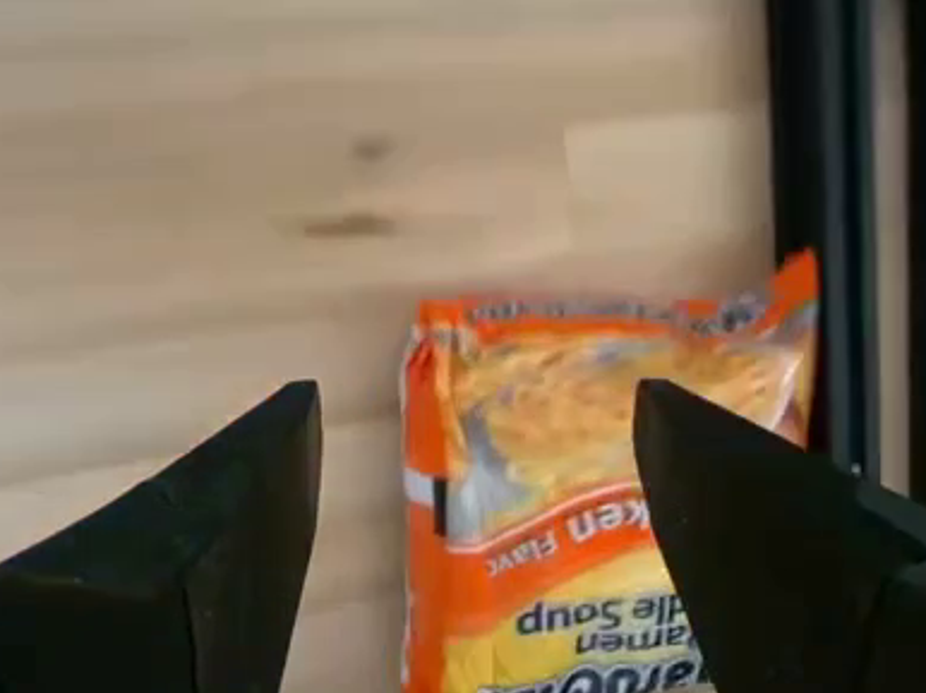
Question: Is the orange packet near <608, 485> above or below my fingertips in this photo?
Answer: Below

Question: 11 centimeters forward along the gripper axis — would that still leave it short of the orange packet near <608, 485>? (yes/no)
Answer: No

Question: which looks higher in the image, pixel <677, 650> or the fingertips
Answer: The fingertips

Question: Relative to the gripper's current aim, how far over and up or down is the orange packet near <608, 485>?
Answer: 3.7 centimeters to the right, then 6.1 centimeters down

